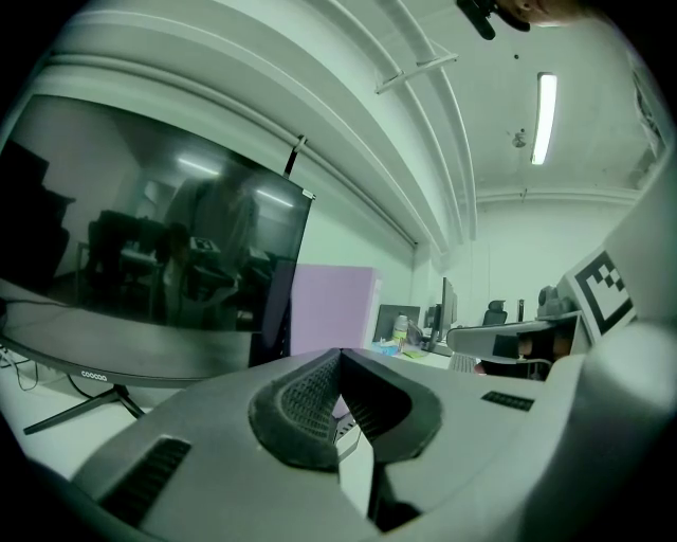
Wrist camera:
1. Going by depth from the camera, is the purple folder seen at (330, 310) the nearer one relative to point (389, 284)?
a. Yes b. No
a
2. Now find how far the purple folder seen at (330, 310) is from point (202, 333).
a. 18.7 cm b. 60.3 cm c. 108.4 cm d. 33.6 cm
a
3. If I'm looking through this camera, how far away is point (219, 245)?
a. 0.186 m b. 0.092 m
a
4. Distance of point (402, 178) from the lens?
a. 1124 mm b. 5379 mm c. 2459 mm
a
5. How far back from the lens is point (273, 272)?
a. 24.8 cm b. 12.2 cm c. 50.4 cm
a
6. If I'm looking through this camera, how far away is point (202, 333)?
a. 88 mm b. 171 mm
b
